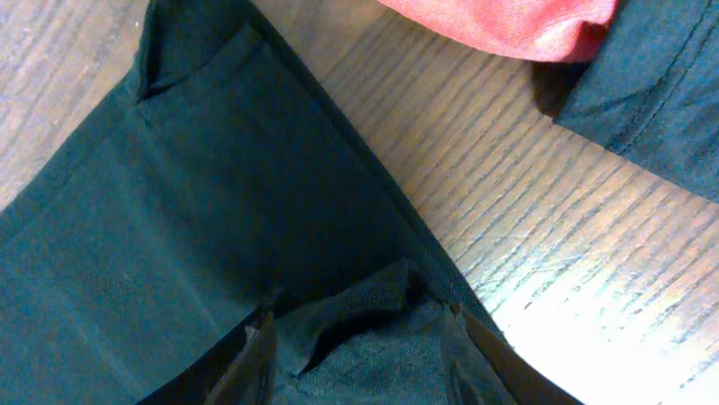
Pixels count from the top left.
What's the z-distance of the surface at (88, 385) from the camera? In m, please. Leave out the unit.
0.142
what depth is the surface at (555, 313) at
In m, please. Leave out the unit.
0.111
Length of the straight line joining the surface at (346, 259) and the surface at (555, 313)? In m, please. Leave out the unit.
0.067
Tell me how far into the scene the surface at (636, 66) sits, measured from the camera. In m, please. Leave out the unit.
0.082
